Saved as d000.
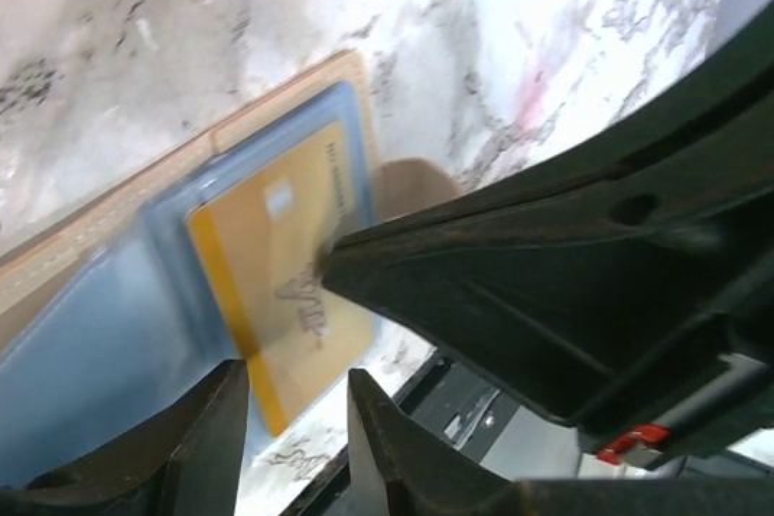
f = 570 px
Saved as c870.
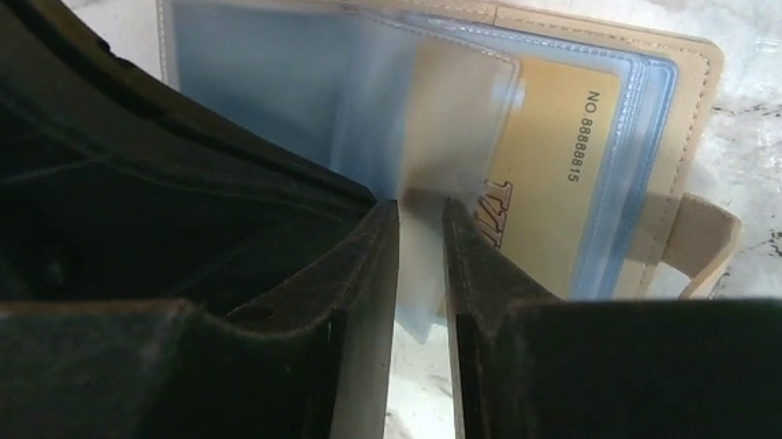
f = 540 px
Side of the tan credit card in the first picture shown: left.
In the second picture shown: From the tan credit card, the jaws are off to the left as seen in the photo.
